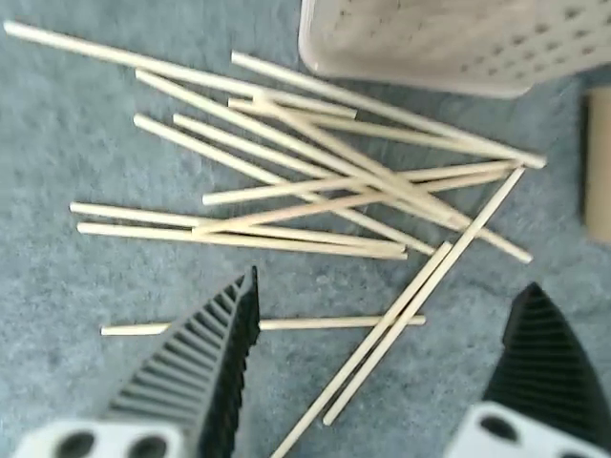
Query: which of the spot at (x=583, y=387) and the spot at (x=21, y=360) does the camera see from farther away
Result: The spot at (x=21, y=360)
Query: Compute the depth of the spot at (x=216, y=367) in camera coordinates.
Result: 3.7 inches
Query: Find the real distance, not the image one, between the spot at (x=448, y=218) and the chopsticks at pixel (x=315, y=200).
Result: 3.0 inches
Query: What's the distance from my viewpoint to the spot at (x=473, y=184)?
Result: 9.4 inches
